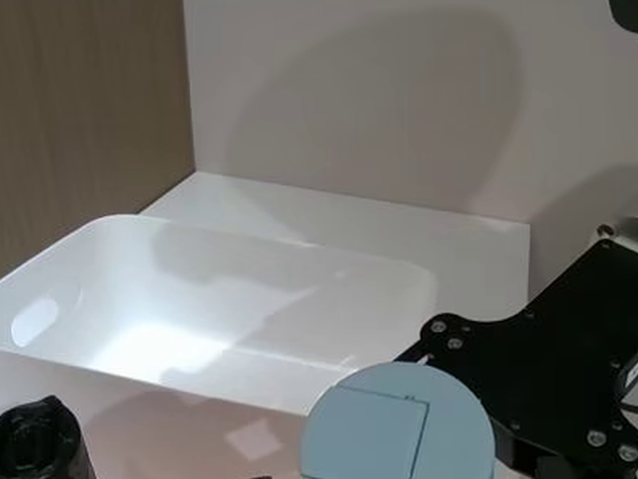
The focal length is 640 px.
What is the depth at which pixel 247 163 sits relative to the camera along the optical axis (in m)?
0.924

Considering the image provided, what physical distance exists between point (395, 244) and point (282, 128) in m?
0.239

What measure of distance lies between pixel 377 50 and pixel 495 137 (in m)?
0.184

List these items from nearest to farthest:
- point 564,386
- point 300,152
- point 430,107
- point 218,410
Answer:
point 564,386 → point 218,410 → point 430,107 → point 300,152

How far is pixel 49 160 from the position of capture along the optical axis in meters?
0.674

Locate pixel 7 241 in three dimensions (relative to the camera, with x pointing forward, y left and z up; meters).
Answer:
(0.636, 0.297, -0.003)

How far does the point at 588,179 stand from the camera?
78.7 cm

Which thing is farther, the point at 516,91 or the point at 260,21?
the point at 260,21

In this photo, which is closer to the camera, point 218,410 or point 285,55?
point 218,410

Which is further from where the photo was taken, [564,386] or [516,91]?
[516,91]

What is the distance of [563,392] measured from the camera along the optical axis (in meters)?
0.198

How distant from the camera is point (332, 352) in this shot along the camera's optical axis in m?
0.558

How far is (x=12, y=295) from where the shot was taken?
0.472 m

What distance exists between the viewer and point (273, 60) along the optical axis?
853 mm

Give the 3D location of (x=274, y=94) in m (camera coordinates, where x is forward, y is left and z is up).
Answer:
(0.871, 0.057, 0.193)

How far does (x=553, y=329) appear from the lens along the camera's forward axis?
0.219 metres

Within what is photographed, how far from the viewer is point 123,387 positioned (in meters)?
0.379

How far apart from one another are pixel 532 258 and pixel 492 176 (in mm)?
132

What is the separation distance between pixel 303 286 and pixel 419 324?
10.4cm

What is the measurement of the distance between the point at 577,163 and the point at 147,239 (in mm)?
531

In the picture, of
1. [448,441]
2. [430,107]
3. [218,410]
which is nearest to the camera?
[448,441]

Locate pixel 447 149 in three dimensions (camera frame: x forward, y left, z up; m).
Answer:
(0.828, -0.168, 0.118)

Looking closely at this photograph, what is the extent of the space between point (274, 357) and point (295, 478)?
7.97 inches
